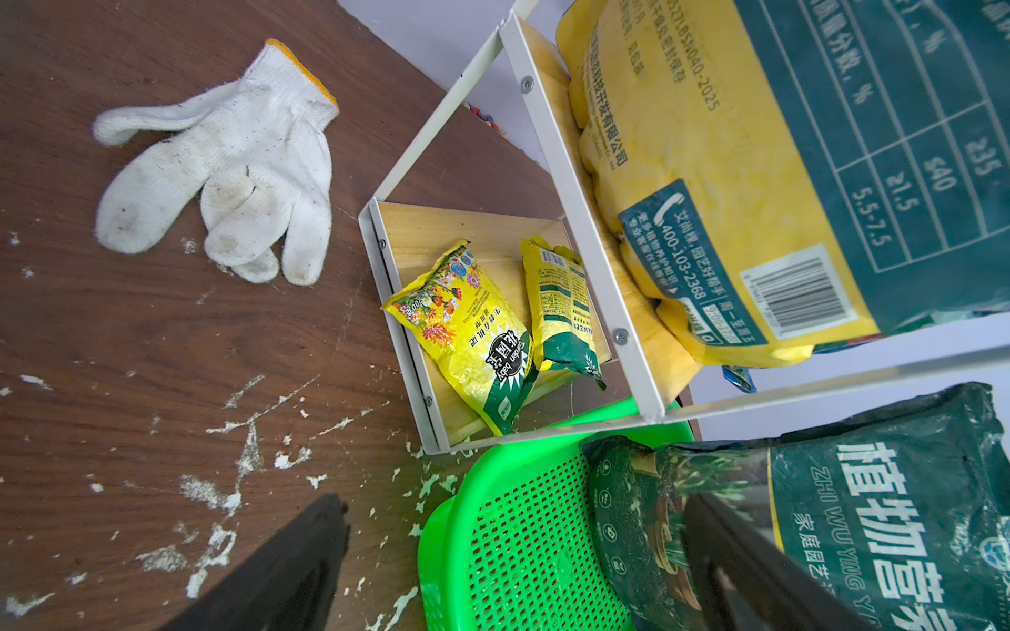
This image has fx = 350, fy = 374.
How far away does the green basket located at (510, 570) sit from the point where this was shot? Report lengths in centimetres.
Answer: The camera is 30.2 centimetres from the green basket located at (510, 570).
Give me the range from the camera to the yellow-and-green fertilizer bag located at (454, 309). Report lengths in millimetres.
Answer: Maybe 282 millimetres.
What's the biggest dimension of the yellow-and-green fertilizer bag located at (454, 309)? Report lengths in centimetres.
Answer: Approximately 13.6 centimetres.
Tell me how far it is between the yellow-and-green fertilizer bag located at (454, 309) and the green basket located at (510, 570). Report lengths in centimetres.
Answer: approx 21.4 centimetres
